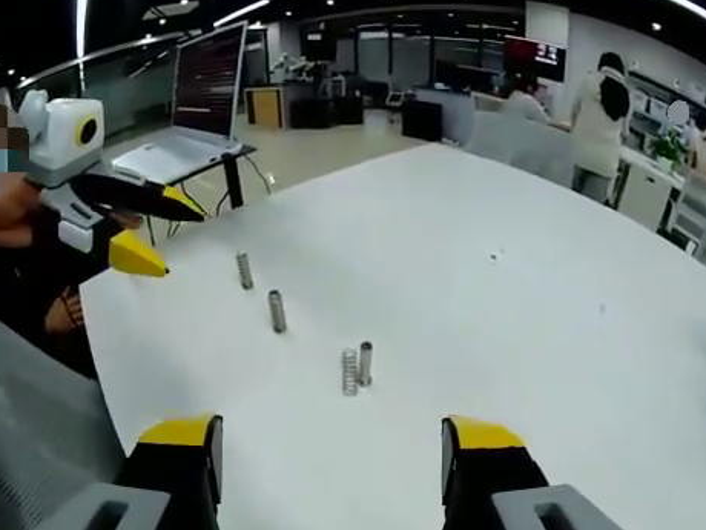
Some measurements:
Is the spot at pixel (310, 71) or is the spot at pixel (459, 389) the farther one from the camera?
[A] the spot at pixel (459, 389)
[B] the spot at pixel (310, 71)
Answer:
[B] the spot at pixel (310, 71)
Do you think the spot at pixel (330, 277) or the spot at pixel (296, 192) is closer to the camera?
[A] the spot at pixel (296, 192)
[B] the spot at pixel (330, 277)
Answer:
[B] the spot at pixel (330, 277)
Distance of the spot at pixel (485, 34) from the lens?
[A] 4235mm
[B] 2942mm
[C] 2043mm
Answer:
[A] 4235mm
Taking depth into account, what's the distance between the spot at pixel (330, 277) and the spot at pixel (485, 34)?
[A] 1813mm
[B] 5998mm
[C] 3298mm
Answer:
[B] 5998mm
